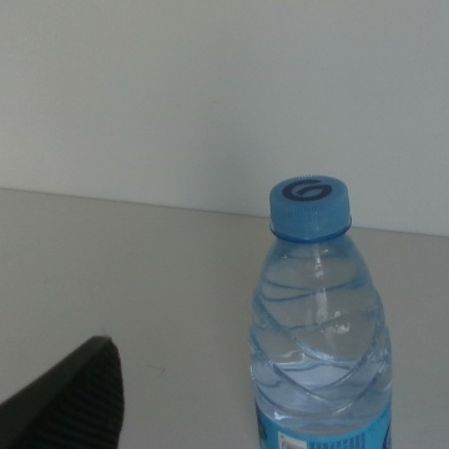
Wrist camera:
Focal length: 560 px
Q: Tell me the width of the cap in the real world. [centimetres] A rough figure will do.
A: roughly 3 cm
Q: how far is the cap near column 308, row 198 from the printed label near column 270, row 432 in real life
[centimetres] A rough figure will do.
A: roughly 12 cm
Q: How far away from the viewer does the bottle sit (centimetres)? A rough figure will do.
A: roughly 23 cm
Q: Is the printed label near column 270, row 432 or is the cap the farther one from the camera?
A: the printed label
